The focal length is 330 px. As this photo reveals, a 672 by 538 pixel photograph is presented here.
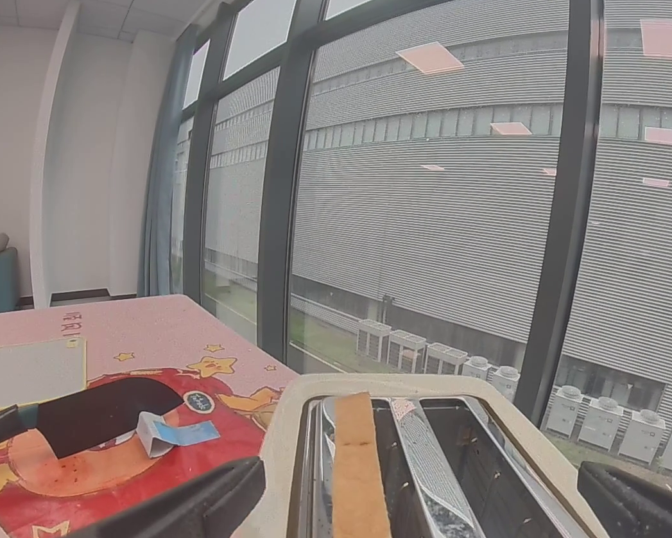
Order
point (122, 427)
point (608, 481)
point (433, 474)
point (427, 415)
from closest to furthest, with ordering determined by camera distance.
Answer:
point (608, 481) < point (433, 474) < point (427, 415) < point (122, 427)

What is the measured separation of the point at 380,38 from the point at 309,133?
63.1cm

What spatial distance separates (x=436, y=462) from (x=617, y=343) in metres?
0.926

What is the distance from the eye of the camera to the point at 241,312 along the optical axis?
2483 millimetres

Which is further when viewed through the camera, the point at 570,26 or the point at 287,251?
the point at 287,251

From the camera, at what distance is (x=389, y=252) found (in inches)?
54.80

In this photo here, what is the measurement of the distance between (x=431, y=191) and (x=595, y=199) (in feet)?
1.993

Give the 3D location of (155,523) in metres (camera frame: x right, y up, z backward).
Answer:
(-0.041, -0.051, -0.057)

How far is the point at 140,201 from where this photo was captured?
3467 millimetres

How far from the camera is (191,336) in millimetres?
680

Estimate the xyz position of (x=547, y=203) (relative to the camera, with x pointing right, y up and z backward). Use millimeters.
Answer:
(636, 218, -883)

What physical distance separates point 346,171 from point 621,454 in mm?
1583

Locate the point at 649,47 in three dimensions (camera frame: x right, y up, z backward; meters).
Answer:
(0.827, 0.674, -0.580)

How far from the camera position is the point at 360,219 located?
4.990ft

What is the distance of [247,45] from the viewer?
95.88 inches

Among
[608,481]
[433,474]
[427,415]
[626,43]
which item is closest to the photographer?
[608,481]

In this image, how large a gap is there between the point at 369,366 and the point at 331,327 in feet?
1.004

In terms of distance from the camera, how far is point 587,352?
0.748 metres

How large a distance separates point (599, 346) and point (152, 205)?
3757 millimetres

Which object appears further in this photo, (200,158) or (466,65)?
(200,158)

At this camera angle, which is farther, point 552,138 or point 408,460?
point 552,138

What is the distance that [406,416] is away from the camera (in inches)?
6.02

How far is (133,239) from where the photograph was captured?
137.58 inches
